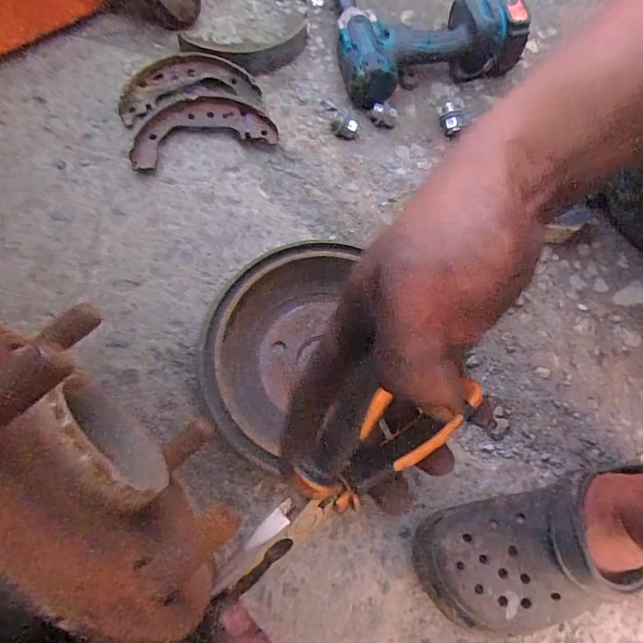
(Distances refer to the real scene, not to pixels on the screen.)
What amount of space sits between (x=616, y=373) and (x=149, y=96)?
0.643 meters

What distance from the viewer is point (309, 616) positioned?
41.7 centimetres

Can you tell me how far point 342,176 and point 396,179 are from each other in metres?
0.070

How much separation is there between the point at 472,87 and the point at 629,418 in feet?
1.497

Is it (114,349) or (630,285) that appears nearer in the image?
(114,349)

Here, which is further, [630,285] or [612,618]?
[630,285]

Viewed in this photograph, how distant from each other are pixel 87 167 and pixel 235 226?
0.197 m

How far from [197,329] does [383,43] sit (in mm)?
421

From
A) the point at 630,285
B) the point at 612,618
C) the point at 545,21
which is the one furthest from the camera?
the point at 545,21

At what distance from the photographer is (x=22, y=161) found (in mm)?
541

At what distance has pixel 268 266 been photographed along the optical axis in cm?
45.5

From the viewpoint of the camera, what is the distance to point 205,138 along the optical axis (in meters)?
0.551

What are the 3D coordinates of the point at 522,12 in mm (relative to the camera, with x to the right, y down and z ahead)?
(243, -374, 548)

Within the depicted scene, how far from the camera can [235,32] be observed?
629mm

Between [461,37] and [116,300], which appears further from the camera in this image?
[461,37]

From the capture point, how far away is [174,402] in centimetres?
47.4

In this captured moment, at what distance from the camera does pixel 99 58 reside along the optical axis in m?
0.586

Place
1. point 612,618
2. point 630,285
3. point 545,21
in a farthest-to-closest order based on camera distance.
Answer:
point 545,21 → point 630,285 → point 612,618

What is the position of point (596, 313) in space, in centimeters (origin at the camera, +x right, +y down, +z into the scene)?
(32.0, -1.0, 52.7)

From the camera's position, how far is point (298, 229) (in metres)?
0.538

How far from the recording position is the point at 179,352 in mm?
488

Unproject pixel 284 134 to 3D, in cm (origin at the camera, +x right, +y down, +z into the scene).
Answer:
(-4.8, -23.8, 57.4)

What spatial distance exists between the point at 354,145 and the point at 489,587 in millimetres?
505
